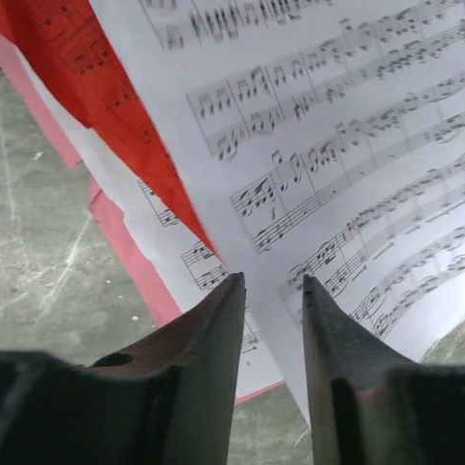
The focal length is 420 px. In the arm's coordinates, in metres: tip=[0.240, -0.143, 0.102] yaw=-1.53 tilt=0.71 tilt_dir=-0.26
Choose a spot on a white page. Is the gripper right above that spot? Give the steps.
White page: at (335, 107)
Spot straight below the gripper: (240, 230)
Error right in the picture ≈ 0.047 m
Error up in the picture ≈ 0.067 m
Picture right, in the arm's axes = (cos(yaw), sin(yaw)) = (cos(-1.53), sin(-1.53)) = (0.041, -0.999)
Picture up, in the arm's axes = (-sin(yaw), cos(yaw)) = (0.999, 0.041)
Move = error right × picture right + error up × picture up = 0.047 × (0.041, -0.999) + 0.067 × (0.999, 0.041) = (0.069, -0.044) m
New position = tip + move = (0.240, -0.143) + (0.069, -0.044) = (0.309, -0.187) m
Length of the move = √(0.069² + (-0.044)²) = 0.082 m
Lined up (within 0.02 m)? 0.082 ≥ 0.02, so no
